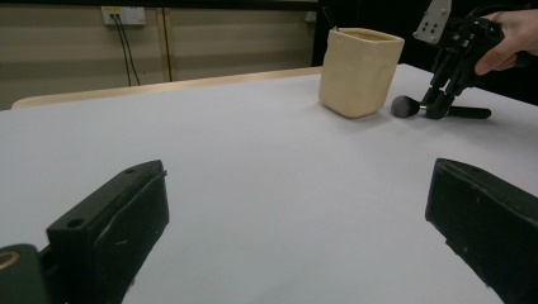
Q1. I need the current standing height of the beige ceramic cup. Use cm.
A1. 11

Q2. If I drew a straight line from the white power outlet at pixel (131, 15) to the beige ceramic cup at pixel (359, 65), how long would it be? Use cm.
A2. 125

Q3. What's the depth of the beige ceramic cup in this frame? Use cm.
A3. 35

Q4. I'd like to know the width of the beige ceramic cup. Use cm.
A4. 10

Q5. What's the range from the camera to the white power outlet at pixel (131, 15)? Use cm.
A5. 122

